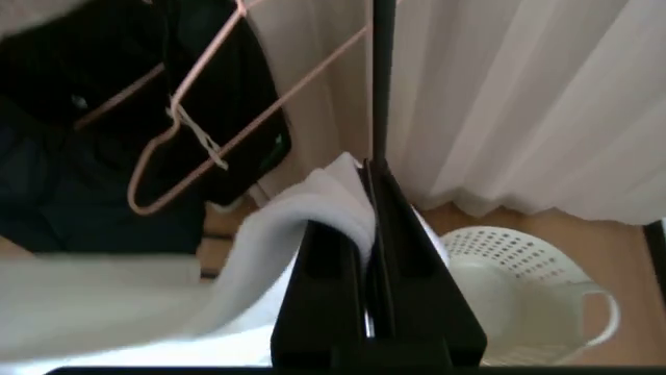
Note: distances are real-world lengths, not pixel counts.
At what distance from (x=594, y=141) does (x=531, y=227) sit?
0.52 meters

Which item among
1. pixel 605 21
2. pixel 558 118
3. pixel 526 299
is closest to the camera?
pixel 605 21

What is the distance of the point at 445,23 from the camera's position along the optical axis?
56.0cm

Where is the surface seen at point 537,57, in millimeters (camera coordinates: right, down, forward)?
(370, -240, 603)

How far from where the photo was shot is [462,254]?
116.9cm

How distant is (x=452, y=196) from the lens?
1.20 meters

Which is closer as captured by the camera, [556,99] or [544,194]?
[556,99]

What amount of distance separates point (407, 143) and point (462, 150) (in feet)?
0.51

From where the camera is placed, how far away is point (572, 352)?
0.79m

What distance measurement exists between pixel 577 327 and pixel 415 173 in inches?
22.58

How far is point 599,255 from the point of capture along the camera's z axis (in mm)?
1193

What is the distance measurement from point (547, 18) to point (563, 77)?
0.15 meters

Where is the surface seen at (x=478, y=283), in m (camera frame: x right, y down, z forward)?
(0.506, 0.322, 1.167)

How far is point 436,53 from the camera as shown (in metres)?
0.62

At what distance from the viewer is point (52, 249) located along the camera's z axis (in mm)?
508

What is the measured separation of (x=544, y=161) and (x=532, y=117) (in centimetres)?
24.8

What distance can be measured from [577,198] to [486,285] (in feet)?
1.36

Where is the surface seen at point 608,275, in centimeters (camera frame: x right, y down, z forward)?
(96.0, 29.4, 116.4)

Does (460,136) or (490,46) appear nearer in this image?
(490,46)

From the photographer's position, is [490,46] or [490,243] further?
[490,243]

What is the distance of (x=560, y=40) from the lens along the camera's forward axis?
55.9 centimetres

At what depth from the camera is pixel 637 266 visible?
3.822 ft

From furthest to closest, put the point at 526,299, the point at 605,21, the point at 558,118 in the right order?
the point at 526,299, the point at 558,118, the point at 605,21
